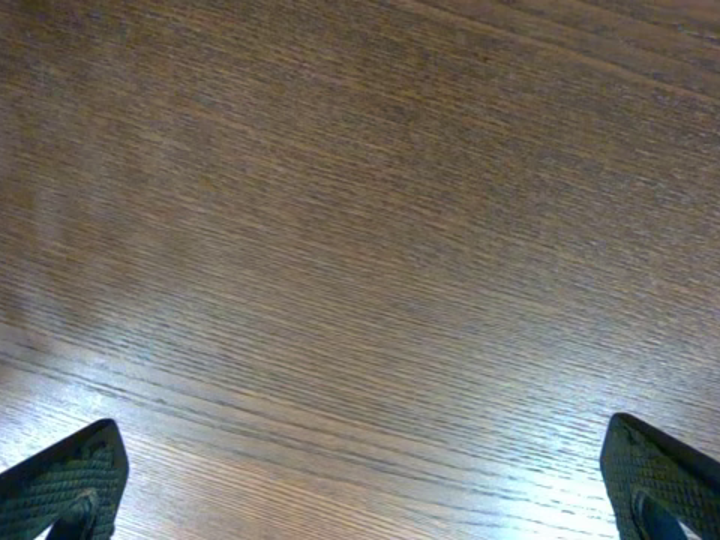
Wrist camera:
1. How far away does pixel column 237, row 489 sit from the point where this was shot?
[A] 73.5 centimeters
[B] 20.4 centimeters
[C] 47.9 centimeters
[D] 31.2 centimeters
B
2. Distance of pixel column 474, row 395 from the lens?
[A] 11.0 centimeters
[B] 7.0 centimeters
[C] 17.3 centimeters
[D] 4.5 centimeters
C
3. How far away does pixel column 554, row 117 sit from the point where this was shot?
[A] 8.4 centimeters
[B] 14.1 centimeters
B
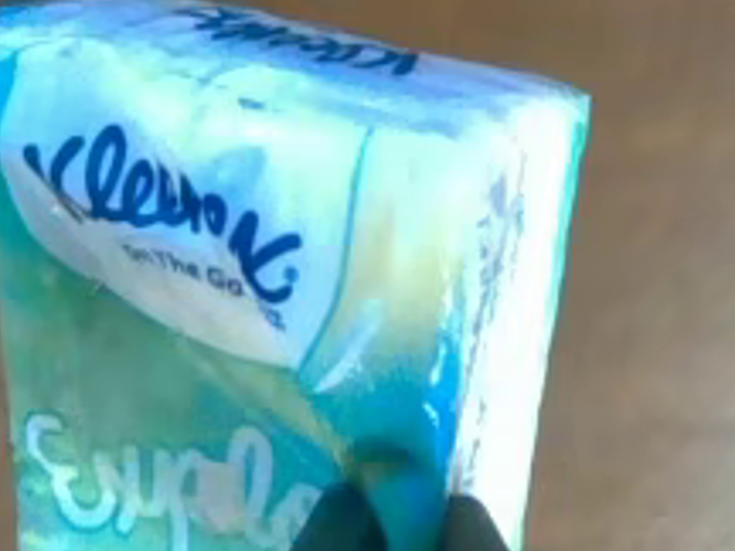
4. How far away does pixel column 593, row 528 sit from the point where this was shot?
[A] 17.5 centimeters
[B] 28.7 centimeters
[C] 10.7 centimeters
A
5. Distance of pixel column 464, row 209 from the lens?
[A] 14.0 centimeters
[B] 7.9 centimeters
B
6. How far away does pixel column 576, row 508 sit from the point where this was shot?
[A] 17.4 centimeters
[B] 12.4 centimeters
A
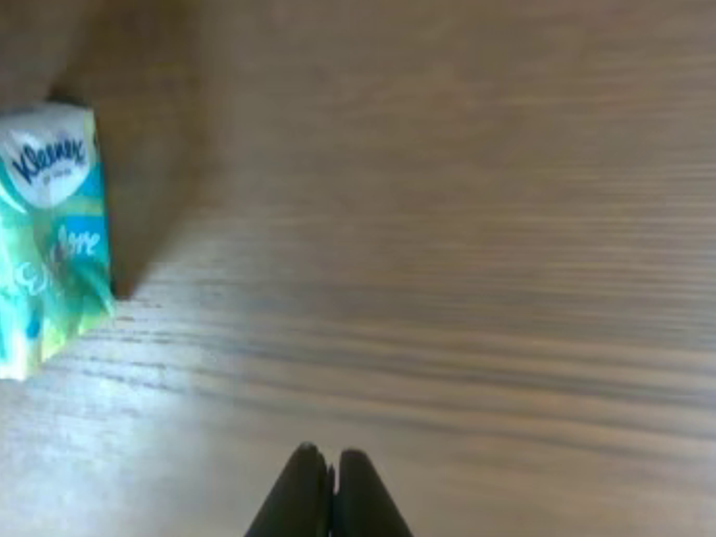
7. How far away does pixel column 529, row 483 sit from the point where this was shot?
[A] 46.0 centimeters
[B] 21.6 centimeters
B
8. Distance of pixel column 671, row 284 from the lens?
[A] 17.6 centimeters
[B] 11.6 centimeters
A
9. How far away does pixel column 59, row 55 sit from the point where this was shot?
[A] 34.9 centimeters
[B] 7.2 centimeters
[C] 12.2 centimeters
[D] 20.6 centimeters
D
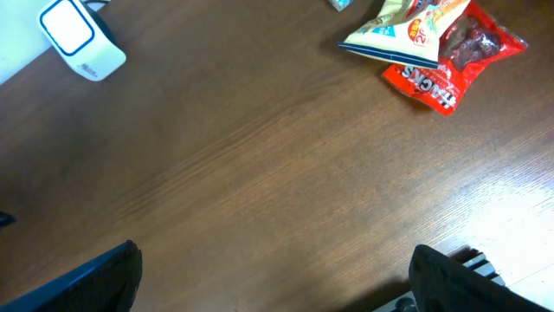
10. How far away does pixel column 357, row 139 sit from the point where this was shot?
[A] 45.0 centimeters
[B] 26.2 centimeters
[C] 15.3 centimeters
[D] 77.0 centimeters
A
11. Distance of pixel column 368, row 230 from the lens?
[A] 86.3 centimeters
[B] 60.9 centimeters
[C] 43.1 centimeters
[D] 122.1 centimeters
C
12. How far away does pixel column 253, row 49 sit from the point where this was shot?
[A] 50.5 centimeters
[B] 100.6 centimeters
A
